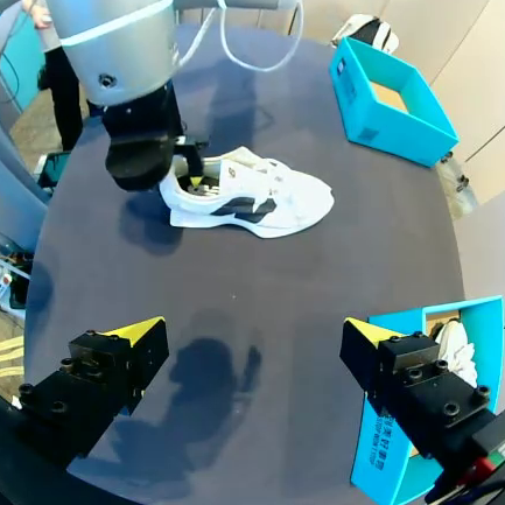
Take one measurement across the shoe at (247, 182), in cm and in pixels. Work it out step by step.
True size ~ 12.0 cm
Edges: (242, 225), (251, 152)
Size in the image = sqrt((251 - 242)**2 + (225 - 152)**2) = 74 px
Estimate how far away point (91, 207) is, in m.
0.388
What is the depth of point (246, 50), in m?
0.642
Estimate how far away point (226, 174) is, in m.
0.334
